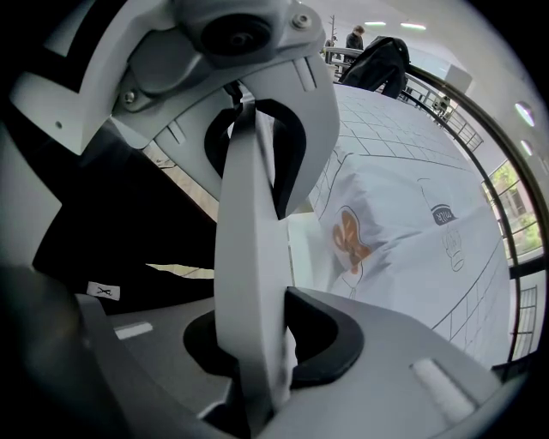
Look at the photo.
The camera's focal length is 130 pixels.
Of the spot at (322, 165) and the spot at (327, 220), nearest the camera position is the spot at (322, 165).
From the lens, the spot at (372, 249) is about 14 centimetres away.
From where the picture was taken, the spot at (319, 166) is about 8 centimetres away.
The direct distance between the spot at (322, 165) and the spot at (358, 296) works out to 20 centimetres.
As the crow flies, the spot at (319, 166) to the spot at (231, 201) is 6 centimetres.
From where the picture was taken, the spot at (231, 201) is about 7 centimetres away.
